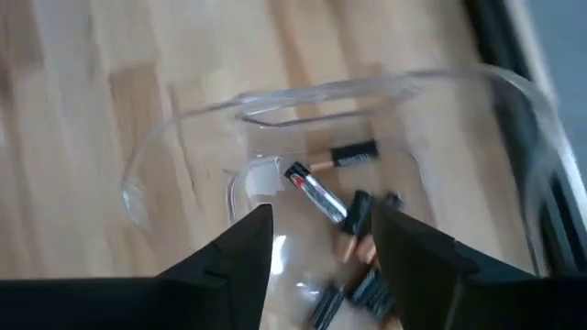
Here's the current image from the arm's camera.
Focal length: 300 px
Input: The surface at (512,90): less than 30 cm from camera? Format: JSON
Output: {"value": true}
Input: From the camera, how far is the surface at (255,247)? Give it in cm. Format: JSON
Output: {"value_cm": 7.5}
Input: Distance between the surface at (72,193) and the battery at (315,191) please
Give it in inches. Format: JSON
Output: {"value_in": 7.4}
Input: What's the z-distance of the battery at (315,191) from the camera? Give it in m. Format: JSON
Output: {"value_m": 0.219}
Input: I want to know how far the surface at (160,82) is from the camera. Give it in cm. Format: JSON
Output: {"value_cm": 23.1}
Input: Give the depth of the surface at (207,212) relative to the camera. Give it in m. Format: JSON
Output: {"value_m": 0.225}
